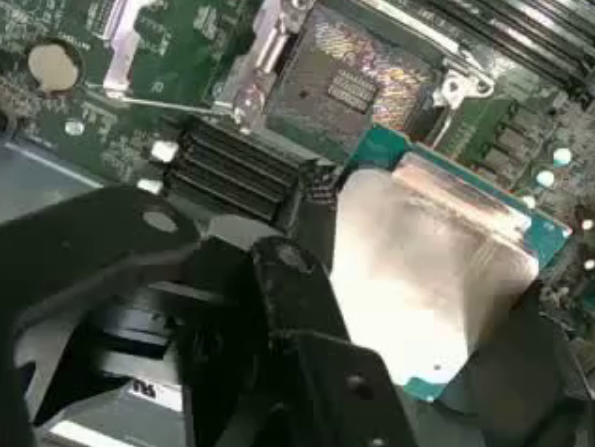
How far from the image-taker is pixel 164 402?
0.882ft

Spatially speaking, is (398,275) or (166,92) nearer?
(398,275)

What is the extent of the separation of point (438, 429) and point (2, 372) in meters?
0.277

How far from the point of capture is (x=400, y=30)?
304 mm

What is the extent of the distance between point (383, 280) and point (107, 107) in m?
0.222

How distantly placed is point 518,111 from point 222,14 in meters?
0.127

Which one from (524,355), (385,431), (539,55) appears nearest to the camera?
(385,431)

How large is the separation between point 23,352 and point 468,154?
0.272 m

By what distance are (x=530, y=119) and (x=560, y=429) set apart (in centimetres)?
21.7

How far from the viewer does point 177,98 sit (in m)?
0.332

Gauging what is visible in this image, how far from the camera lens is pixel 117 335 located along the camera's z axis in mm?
104

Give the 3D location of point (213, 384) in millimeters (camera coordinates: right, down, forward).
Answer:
(-12, 23, 108)

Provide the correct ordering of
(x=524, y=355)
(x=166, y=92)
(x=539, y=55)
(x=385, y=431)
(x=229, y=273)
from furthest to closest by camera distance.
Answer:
1. (x=166, y=92)
2. (x=539, y=55)
3. (x=524, y=355)
4. (x=229, y=273)
5. (x=385, y=431)

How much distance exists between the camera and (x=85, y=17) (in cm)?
32.0

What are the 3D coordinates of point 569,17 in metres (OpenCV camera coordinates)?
(0.107, -0.081, 0.294)

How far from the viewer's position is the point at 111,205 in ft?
0.341

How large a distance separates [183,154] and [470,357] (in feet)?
0.695

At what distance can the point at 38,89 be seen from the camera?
0.335 metres

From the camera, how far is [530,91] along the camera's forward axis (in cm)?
31.2

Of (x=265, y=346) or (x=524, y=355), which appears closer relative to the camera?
(x=265, y=346)

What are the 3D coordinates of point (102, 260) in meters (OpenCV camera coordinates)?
(-0.023, 0.005, 0.092)

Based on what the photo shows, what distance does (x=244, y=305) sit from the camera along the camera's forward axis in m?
0.108

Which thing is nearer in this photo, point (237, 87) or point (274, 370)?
point (274, 370)
